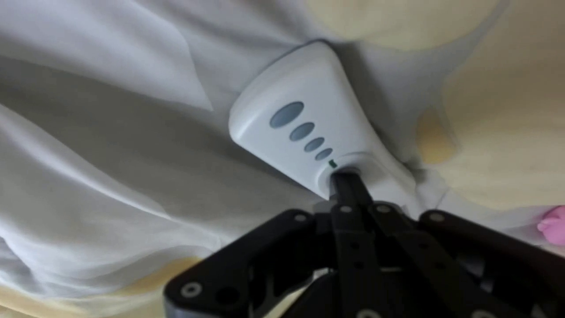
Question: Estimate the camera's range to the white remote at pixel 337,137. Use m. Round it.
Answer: Looks like 0.15 m.

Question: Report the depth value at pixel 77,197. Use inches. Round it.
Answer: The camera is 6 in from pixel 77,197.

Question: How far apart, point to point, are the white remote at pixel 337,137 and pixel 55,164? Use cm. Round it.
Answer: ~12 cm

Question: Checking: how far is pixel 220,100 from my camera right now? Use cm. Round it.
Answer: 15 cm or so.

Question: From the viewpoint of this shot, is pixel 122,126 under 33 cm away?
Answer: yes

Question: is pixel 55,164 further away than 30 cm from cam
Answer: no

